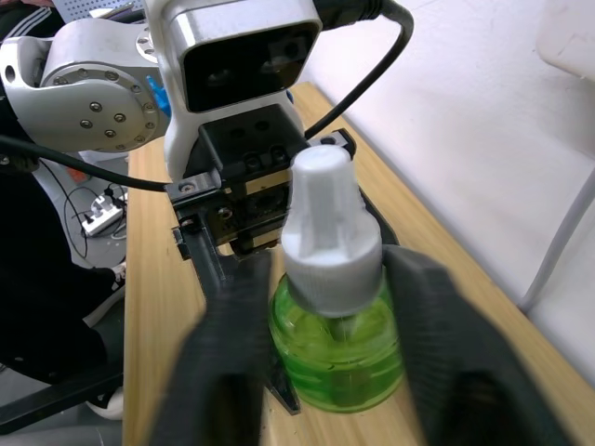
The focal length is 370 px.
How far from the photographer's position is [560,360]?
227 millimetres

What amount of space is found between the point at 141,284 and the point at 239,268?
0.276m

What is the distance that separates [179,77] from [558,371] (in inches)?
10.52

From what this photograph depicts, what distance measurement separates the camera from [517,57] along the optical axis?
21.4 centimetres

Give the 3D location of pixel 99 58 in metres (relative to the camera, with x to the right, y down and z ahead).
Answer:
(-0.099, -0.081, 0.177)

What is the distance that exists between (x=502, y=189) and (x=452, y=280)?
21.7 cm

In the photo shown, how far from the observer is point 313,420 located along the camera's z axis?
226 mm

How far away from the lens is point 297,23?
0.111m

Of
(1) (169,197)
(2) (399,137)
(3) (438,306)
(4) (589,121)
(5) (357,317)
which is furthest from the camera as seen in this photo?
(2) (399,137)

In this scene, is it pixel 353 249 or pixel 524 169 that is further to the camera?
pixel 524 169

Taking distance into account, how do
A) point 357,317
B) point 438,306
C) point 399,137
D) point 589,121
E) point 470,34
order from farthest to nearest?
1. point 399,137
2. point 470,34
3. point 589,121
4. point 357,317
5. point 438,306

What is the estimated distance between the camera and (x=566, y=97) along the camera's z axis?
19.2 centimetres

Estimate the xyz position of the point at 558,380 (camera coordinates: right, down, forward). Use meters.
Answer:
(0.160, 0.099, 0.220)

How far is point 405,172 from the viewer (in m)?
0.380

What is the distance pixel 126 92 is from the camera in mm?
186

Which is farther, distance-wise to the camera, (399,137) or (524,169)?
(399,137)

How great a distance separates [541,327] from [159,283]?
0.304 metres

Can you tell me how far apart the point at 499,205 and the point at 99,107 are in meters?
0.272

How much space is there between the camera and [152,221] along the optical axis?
0.376 metres

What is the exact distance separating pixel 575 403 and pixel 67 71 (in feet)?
1.102

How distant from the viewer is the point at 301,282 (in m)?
0.091

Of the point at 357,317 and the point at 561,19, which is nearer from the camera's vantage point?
the point at 357,317

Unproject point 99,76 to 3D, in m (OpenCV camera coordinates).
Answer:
(-0.101, -0.073, 0.180)
